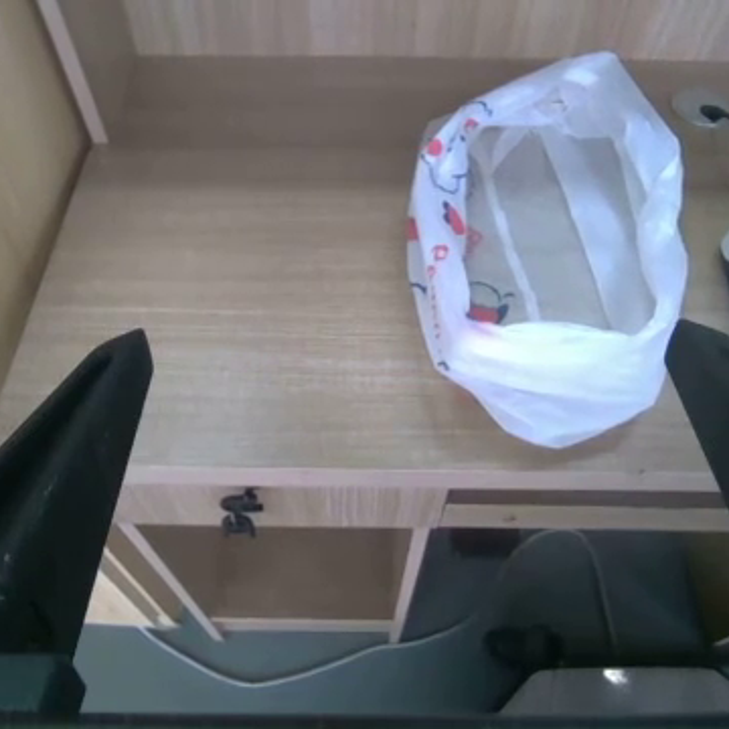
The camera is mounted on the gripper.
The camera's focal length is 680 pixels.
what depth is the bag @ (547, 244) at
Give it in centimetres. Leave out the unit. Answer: 53.3
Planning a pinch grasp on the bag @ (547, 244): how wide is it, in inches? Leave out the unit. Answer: 7.5
